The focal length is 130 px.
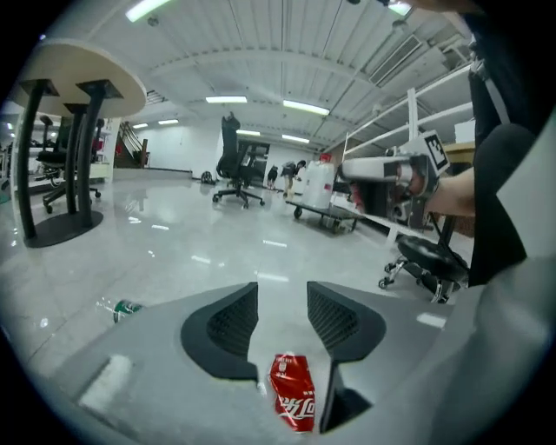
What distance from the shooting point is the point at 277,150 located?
527.2cm

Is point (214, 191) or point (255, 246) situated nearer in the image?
point (255, 246)

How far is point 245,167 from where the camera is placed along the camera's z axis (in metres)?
1.376

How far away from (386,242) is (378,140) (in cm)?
166.0

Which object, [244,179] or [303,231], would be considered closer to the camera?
[303,231]

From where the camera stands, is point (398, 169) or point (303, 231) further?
point (303, 231)

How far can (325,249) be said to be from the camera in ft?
2.458

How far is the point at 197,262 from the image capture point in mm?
412

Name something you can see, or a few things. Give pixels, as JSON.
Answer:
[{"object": "can", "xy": [294, 401]}]

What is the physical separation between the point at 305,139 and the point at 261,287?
19.184 feet

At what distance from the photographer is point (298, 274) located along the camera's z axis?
0.475 m

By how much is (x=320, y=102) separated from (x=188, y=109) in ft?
14.895

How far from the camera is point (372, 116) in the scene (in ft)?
8.010

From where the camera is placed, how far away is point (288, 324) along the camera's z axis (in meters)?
0.264

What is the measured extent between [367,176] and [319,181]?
106.0 cm

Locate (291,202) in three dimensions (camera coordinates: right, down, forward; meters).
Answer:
(0.113, -0.159, 1.247)

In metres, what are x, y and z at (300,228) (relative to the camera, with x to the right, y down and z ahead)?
(0.169, 0.079, 1.069)

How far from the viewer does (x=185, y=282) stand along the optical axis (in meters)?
0.310
